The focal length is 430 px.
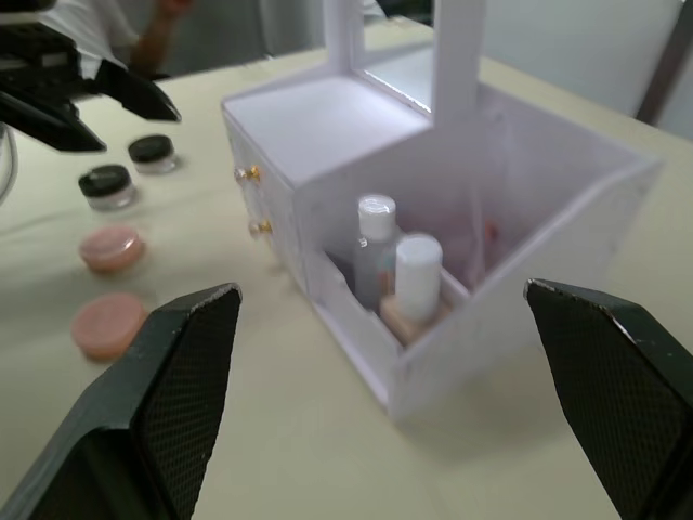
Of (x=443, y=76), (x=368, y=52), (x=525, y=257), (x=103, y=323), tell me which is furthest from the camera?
(x=368, y=52)

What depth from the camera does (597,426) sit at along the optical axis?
0.07 meters

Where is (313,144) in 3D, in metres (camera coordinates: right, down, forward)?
(-0.023, -0.079, 0.297)

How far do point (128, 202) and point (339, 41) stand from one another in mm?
286

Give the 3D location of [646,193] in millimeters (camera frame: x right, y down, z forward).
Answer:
(180, -39, 250)

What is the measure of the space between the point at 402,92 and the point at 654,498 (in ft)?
1.06

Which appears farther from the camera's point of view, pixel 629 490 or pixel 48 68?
pixel 48 68

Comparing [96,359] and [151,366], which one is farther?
[96,359]

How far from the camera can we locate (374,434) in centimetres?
26.4

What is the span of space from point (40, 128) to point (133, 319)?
14.9 centimetres

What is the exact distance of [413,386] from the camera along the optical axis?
24.8 centimetres

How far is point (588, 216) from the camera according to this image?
0.23m

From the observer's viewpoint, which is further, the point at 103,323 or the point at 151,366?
the point at 103,323

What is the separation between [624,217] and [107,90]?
362 mm

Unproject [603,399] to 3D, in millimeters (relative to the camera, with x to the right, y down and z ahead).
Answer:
(45, 25, 73)

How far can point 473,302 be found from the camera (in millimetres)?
223

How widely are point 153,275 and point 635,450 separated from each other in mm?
385

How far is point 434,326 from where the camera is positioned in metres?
0.23

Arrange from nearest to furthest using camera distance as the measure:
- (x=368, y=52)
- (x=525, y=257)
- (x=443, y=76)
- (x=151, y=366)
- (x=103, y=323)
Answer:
(x=151, y=366) < (x=525, y=257) < (x=443, y=76) < (x=103, y=323) < (x=368, y=52)

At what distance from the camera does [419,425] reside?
0.27m

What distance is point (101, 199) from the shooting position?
45.1 centimetres

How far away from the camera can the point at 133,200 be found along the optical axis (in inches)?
18.55
